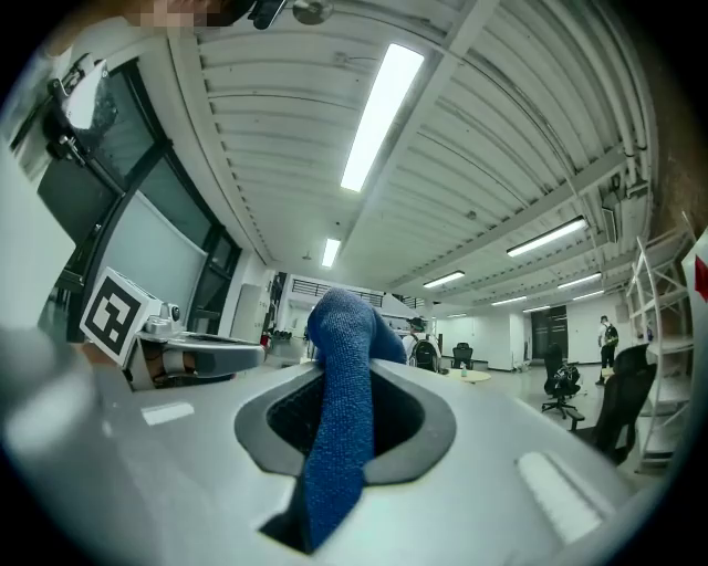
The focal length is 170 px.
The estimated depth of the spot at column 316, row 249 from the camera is 11 ft.
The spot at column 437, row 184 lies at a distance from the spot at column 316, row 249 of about 8 ft.
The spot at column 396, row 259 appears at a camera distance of 11 ft.
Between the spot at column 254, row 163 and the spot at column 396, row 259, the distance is 10 ft.
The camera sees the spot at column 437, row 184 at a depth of 5 ft.
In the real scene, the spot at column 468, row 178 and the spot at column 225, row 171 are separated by 9 ft, point to point.
